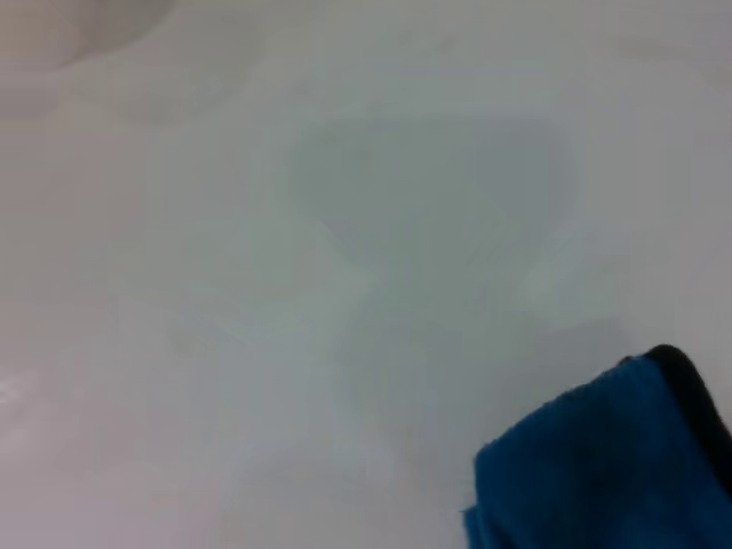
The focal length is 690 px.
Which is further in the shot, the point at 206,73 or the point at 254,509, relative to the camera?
the point at 206,73

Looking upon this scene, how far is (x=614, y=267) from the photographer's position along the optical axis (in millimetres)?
216

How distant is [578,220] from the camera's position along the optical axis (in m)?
0.23

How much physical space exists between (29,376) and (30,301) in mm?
26

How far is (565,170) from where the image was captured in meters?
0.23

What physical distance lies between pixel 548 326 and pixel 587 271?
0.075 ft

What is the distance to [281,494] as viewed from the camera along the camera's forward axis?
0.639 feet

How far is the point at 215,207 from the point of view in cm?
23.8

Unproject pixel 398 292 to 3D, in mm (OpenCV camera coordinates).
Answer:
(8, 5, 218)

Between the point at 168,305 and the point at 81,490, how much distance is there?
5.9 centimetres

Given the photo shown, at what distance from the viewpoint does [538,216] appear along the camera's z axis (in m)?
0.23

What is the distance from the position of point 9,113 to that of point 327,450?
0.18 meters

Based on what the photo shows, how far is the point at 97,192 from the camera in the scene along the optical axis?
245 mm

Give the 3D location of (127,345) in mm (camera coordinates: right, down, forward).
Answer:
(-77, 22, 218)

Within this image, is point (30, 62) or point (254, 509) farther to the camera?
point (30, 62)

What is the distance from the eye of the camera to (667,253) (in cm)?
21.7

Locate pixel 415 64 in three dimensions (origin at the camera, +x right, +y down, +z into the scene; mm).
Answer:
(16, -79, 261)

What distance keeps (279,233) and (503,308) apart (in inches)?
3.06

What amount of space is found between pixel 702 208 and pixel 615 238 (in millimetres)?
31

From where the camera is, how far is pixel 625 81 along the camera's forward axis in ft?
0.82
